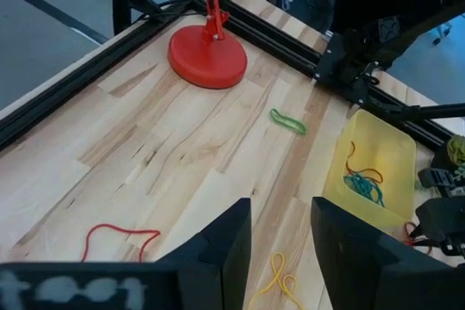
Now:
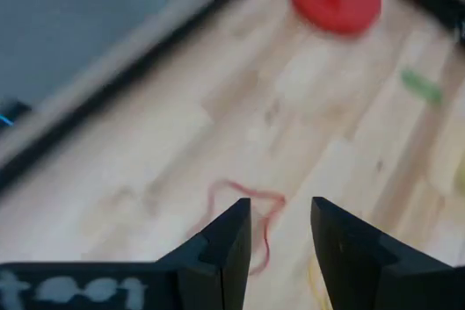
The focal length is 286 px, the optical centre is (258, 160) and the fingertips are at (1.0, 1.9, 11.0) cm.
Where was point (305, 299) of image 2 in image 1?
out of view
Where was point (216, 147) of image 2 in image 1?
[94, 194]
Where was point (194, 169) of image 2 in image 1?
[70, 217]
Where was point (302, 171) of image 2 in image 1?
[179, 206]
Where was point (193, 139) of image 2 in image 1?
[71, 189]
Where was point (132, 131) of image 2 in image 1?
[4, 188]
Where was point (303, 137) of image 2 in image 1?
[180, 175]
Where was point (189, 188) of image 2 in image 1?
[64, 236]
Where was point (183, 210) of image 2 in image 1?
[56, 257]
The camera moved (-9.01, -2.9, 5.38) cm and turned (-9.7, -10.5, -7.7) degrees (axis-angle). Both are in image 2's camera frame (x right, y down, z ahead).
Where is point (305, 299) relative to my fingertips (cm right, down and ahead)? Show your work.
Match in image 1: out of view, so can't triangulate
Depth by eye: about 30.1 cm
Right of the camera = (x - centre x) * depth / focal length = (305 - 258) * 30.1 / 286 = 4.9 cm
Down from the camera = (y - centre y) * depth / focal length = (299 - 160) * 30.1 / 286 = 14.6 cm
From the fingertips = (right, down, depth) - fingertips = (4.9, 14.6, 30.1) - (1.0, 1.9, 11.0) = (3.9, 12.7, 19.1) cm
Between the fingers? no
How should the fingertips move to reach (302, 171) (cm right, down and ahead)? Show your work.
Match in image 1: (179, 206)
Lens distortion: small
With the camera's turn undone = (179, 206) rotated by (9.7, 10.5, 7.7) degrees = (232, 149)
Shift in x = 232 - 302 = -70 px
Pixels from centre = 232 - 258 = -26 px
Depth = (focal length * move right - pixels from centre * move ahead) / shift = (286 * (-9.01) - (-26) * 5.38) / (-70) = (-2576.86 - (-139.88)) / (-70) = -2436.98 / (-70) = 34.8 cm
Right of the camera = (x - centre x) * depth / focal length = (302 - 258) * 34.8 / 286 = 5.4 cm
Down from the camera = (y - centre y) * depth / focal length = (171 - 160) * 34.8 / 286 = 1.3 cm
From the fingertips = (right, down, depth) - fingertips = (5.4, 1.3, 34.8) - (1.0, 1.9, 11.0) = (4.4, -0.6, 23.8) cm
Between the fingers? no
